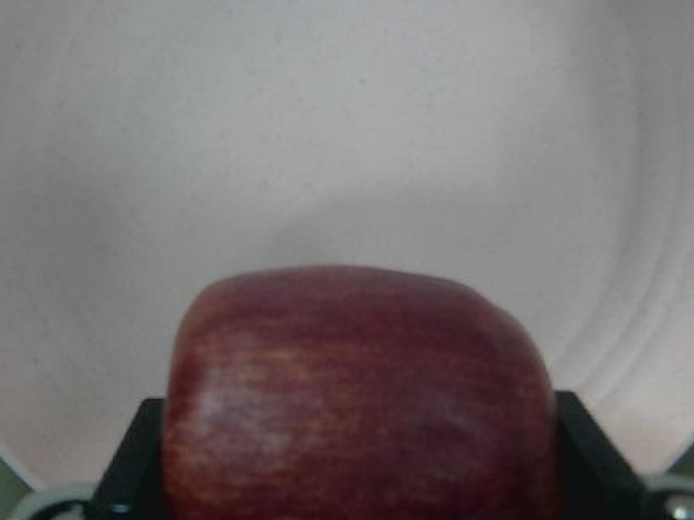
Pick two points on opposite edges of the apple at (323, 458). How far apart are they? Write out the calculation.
True size ≈ 6.0 cm
Opposite edges: (162, 458), (556, 458)
Size in the image = 556 - 162 = 394 px
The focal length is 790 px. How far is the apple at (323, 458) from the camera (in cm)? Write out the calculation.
Distance from the camera = focal length * true size / size in the image = 790 * 6.0 / 394 = 12.0 cm
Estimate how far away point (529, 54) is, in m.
0.182
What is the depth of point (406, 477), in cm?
11.1
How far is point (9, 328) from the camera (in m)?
0.191
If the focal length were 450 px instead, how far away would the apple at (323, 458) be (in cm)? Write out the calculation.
Distance from the camera = focal length * true size / size in the image = 450 * 6.0 / 394 = 6.9 cm
